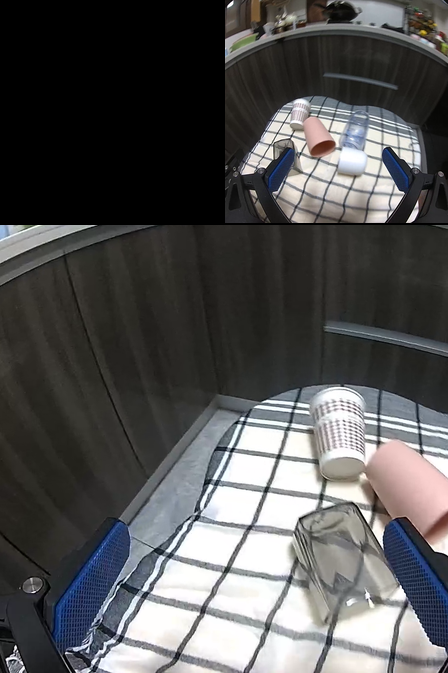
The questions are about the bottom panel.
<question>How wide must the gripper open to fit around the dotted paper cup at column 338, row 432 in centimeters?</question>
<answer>~6.1 cm.</answer>
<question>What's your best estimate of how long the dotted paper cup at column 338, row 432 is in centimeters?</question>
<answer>~11.3 cm.</answer>
